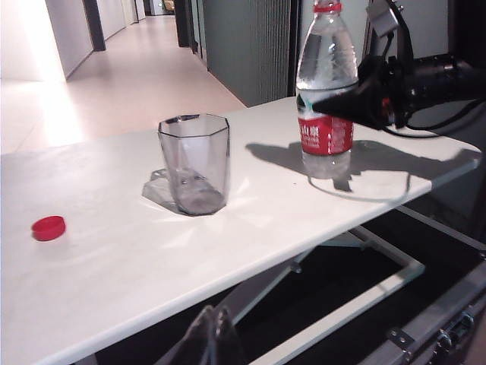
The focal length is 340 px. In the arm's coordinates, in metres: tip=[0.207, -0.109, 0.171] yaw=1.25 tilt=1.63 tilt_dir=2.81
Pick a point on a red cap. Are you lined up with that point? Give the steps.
Red cap: at (48, 226)
Spot straight below the gripper: below the image
Offset right in the image ≈ -0.217 m
Offset up in the image ≈ 0.250 m
Image right, in the arm's axes = (cos(yaw), sin(yaw)) = (cos(1.25), sin(1.25)) = (0.315, 0.949)
Image up, in the arm's axes = (-sin(yaw), cos(yaw)) = (-0.949, 0.315)
Move = offset right × image right + offset up × image up = -0.217 × (0.315, 0.949) + 0.250 × (-0.949, 0.315) = (-0.306, -0.127) m
Goal = tip + move = (0.207, -0.109) + (-0.306, -0.127) = (-0.099, -0.236) m
Length of the move = √((-0.306)² + (-0.127)²) = 0.331 m
Lined up (within 0.02 m)? 0.331 ≥ 0.02, so no
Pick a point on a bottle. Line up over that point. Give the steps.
Bottle: at (326, 138)
Spot straight below the gripper: below the image
Offset right in the image ≈ 0.104 m
Offset up in the image ≈ 0.365 m
Image right, in the arm's axes = (cos(yaw), sin(yaw)) = (cos(1.25), sin(1.25)) = (0.315, 0.949)
Image up, in the arm's axes = (-sin(yaw), cos(yaw)) = (-0.949, 0.315)
Move = offset right × image right + offset up × image up = 0.104 × (0.315, 0.949) + 0.365 × (-0.949, 0.315) = (-0.314, 0.214) m
Goal = tip + move = (0.207, -0.109) + (-0.314, 0.214) = (-0.107, 0.105) m
Length of the move = √((-0.314)² + 0.214²) = 0.380 m
Already lined up (within 0.02 m)? 0.380 ≥ 0.02, so no
